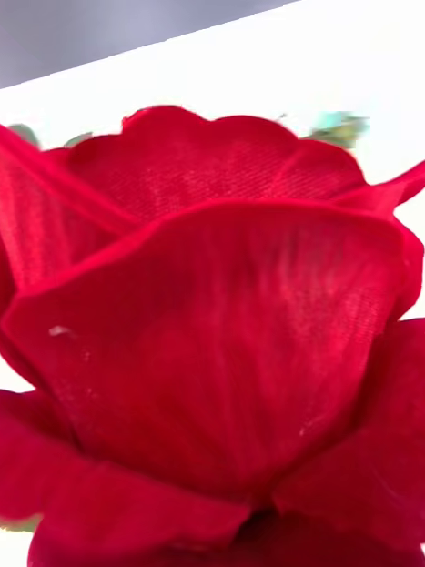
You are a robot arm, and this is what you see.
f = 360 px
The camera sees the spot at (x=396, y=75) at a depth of 44.6 centimetres.
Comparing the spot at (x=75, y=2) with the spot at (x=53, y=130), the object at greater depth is the spot at (x=75, y=2).
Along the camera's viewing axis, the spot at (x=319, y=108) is 41.4 centimetres out.
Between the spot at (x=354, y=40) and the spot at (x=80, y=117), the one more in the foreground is the spot at (x=80, y=117).
